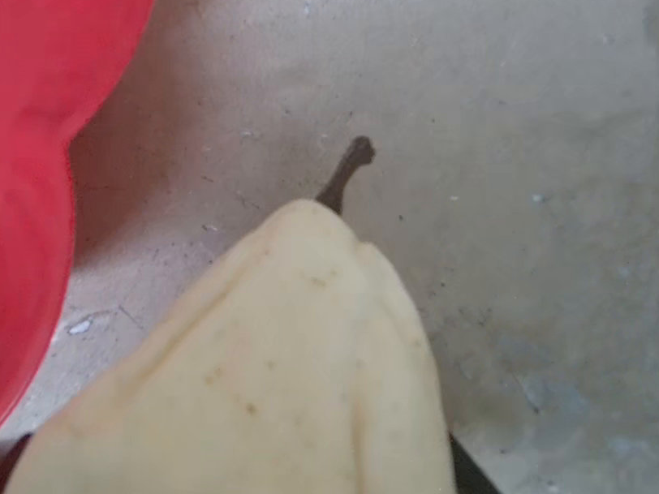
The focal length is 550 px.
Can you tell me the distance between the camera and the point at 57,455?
6.8 centimetres

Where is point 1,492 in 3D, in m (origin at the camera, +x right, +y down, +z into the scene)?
(-0.046, 0.032, 0.075)

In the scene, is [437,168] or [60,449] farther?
[437,168]

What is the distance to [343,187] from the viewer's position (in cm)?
14.7

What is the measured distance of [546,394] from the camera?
144 millimetres

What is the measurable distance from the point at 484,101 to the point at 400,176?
27mm

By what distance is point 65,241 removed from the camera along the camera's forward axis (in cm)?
10.1

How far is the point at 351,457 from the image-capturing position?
0.077 m

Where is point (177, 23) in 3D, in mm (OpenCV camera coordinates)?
(-45, -62, 150)

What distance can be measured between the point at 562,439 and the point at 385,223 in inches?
2.30

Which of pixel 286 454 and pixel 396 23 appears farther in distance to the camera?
pixel 396 23

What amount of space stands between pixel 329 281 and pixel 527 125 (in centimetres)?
8.1

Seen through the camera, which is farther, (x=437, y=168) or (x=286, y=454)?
(x=437, y=168)

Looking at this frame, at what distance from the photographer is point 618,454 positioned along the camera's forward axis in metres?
0.143

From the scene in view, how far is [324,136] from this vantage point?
14.7 cm

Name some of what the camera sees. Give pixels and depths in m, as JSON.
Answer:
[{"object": "pear", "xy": [249, 429], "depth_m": 0.074}]

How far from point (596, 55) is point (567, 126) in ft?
0.057

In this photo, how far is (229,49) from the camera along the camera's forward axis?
0.489 ft
